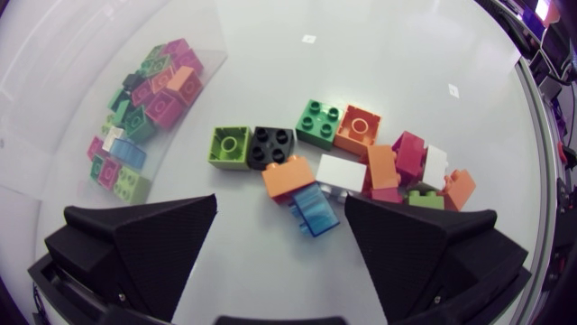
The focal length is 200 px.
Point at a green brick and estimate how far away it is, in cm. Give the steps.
Location: (320, 122)
Opposite edges: (299, 118), (336, 130)
Apparent size = √((336 - 299)² + (130 - 118)²) = 39 px
True size ≈ 3.1 cm
Distance = focal length × true size / apparent size = 200 × 3.1 / 39 = 15.9 cm
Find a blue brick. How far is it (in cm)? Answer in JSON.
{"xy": [315, 209], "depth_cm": 12.4}
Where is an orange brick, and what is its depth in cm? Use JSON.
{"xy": [287, 176], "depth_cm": 13.5}
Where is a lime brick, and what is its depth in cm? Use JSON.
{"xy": [230, 146], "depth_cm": 16.9}
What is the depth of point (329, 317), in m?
0.114
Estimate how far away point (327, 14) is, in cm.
25.3
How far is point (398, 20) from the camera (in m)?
0.238
